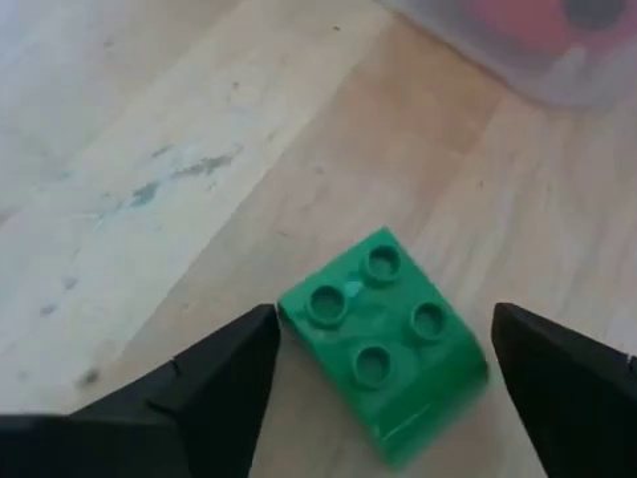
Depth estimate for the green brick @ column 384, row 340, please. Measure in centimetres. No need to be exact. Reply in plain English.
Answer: I'd say 9 cm.
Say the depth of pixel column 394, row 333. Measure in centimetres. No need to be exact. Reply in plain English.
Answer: Close to 9 cm.
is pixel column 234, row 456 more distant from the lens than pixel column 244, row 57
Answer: No
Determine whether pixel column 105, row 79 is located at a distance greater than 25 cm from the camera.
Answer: No
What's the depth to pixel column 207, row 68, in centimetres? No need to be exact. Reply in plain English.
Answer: Pixel column 207, row 68 sits about 12 cm away.
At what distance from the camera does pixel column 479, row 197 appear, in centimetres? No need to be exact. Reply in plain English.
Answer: Around 11 cm.
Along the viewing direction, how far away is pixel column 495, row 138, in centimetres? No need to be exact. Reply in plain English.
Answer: About 12 cm from the camera.
